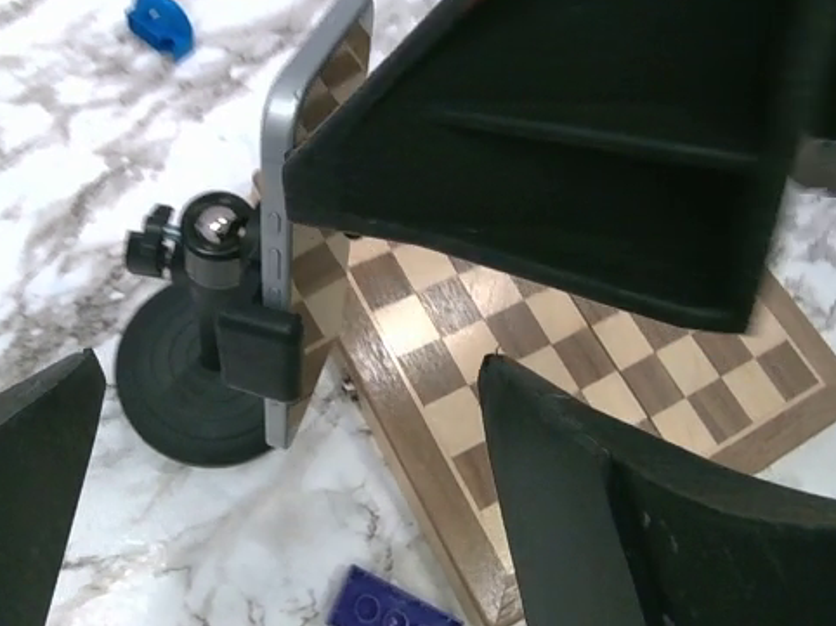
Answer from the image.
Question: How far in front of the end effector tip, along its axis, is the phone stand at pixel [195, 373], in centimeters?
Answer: ~12.2 cm

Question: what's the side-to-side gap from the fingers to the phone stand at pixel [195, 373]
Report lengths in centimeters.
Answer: 6.1 cm left

